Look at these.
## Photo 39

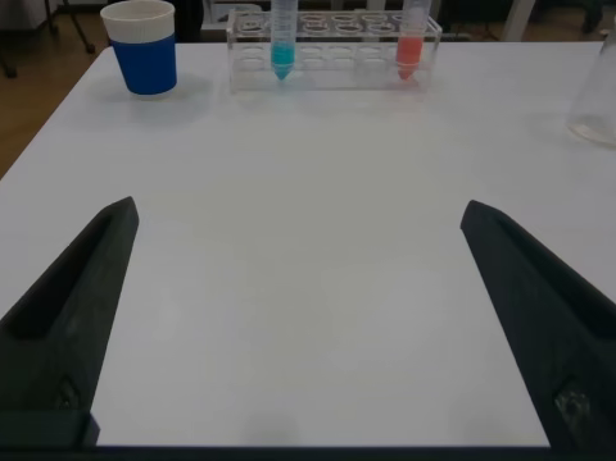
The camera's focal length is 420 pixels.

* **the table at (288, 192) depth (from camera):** 14.1 inches
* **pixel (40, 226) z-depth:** 12.2 inches
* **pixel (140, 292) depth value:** 10.7 inches
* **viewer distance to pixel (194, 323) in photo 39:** 10.2 inches
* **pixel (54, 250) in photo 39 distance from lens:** 11.5 inches
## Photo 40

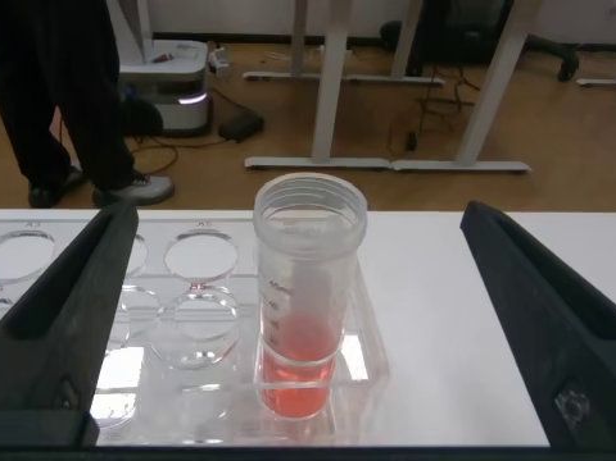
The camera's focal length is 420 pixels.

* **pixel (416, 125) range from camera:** 81.2 inches
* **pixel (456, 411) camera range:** 7.8 inches
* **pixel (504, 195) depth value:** 65.7 inches
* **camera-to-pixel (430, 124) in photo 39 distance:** 18.0 inches
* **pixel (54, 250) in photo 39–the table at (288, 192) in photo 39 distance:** 7.5 inches
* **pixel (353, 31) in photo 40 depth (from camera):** 116.8 inches
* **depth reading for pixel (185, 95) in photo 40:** 67.3 inches
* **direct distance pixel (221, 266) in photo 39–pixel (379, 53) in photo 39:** 16.5 inches
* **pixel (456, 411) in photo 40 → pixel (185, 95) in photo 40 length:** 68.9 inches
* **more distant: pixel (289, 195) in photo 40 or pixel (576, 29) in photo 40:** pixel (576, 29) in photo 40
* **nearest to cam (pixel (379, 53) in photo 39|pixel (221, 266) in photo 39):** pixel (221, 266) in photo 39
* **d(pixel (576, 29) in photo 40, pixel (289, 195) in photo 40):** 154.1 inches
